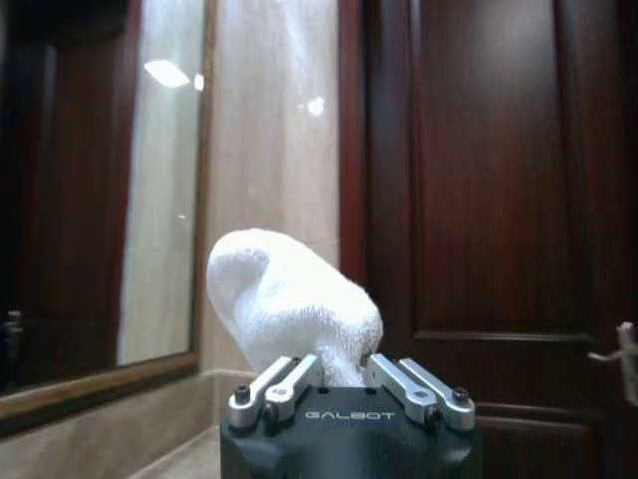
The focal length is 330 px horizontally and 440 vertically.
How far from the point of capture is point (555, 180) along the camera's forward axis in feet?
2.802

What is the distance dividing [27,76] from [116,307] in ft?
3.172

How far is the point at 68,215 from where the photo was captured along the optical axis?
127.5 centimetres

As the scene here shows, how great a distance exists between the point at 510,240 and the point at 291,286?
0.848 m

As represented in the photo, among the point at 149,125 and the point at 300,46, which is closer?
the point at 300,46

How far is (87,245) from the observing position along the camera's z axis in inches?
48.46

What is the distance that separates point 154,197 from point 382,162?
0.754 m

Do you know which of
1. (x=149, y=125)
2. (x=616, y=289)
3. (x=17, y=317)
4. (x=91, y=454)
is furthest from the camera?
(x=17, y=317)

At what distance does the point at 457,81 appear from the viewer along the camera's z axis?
0.953 metres

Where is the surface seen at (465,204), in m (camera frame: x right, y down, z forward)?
(0.391, -0.077, 0.910)

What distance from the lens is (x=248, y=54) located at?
1.054m

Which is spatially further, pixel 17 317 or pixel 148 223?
pixel 17 317

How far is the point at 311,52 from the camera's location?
0.994 meters

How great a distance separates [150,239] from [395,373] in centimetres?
109.0

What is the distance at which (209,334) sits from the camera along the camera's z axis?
94.1cm

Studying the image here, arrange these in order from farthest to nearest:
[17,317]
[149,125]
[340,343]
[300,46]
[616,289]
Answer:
1. [17,317]
2. [149,125]
3. [300,46]
4. [616,289]
5. [340,343]

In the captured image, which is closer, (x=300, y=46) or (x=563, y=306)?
(x=563, y=306)

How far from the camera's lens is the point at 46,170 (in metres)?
1.332

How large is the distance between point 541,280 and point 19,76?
2.017 metres

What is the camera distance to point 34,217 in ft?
4.334

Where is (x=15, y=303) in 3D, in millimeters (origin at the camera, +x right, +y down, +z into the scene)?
(-1236, 191, 1279)

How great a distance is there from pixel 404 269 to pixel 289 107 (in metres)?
0.504

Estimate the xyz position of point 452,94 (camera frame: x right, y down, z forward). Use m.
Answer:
(0.371, -0.322, 0.952)
